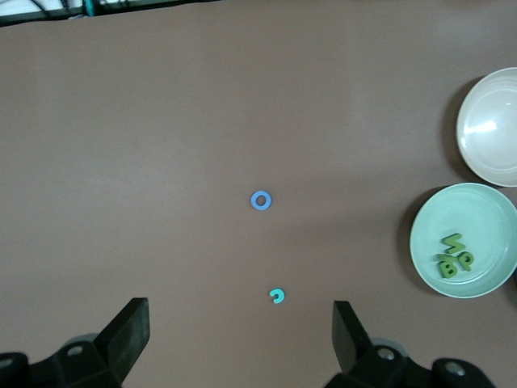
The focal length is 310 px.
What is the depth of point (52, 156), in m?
0.517
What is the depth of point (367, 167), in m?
0.540
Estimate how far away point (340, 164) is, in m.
0.538
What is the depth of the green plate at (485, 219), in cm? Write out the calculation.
Physical span ~ 19.8 cm
Edges: (462, 183), (462, 298)
Apparent span = 298 - 183 = 115 px
Distance from the camera = focal length * physical span / apparent span = 310 * 19.8 / 115 = 53.4 cm
